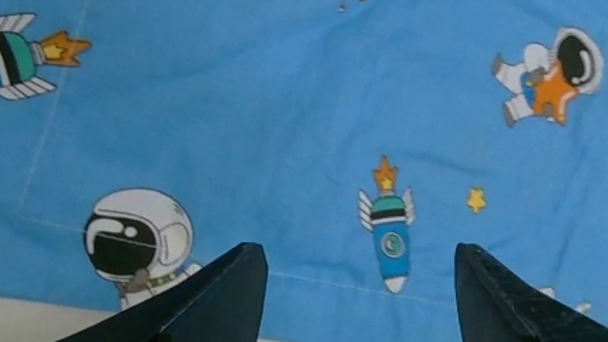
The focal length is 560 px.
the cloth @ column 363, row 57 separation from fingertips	4.7 in.
